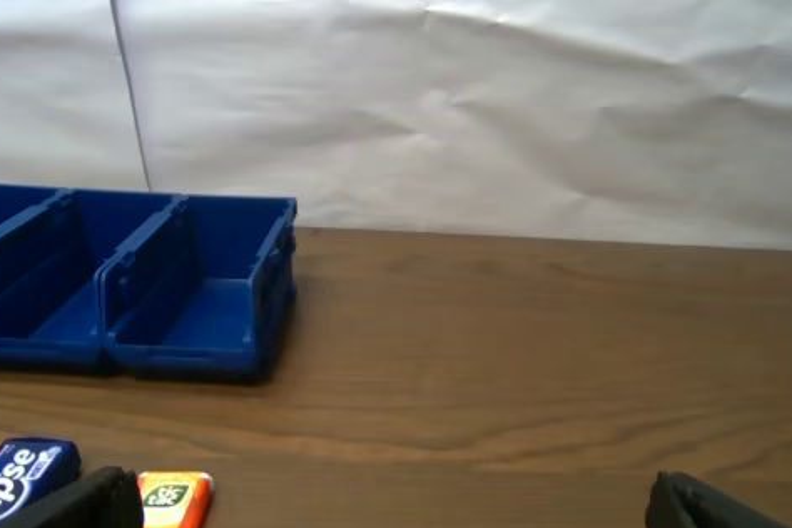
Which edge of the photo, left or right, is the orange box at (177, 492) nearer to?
left
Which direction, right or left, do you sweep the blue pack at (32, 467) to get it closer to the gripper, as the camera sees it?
right
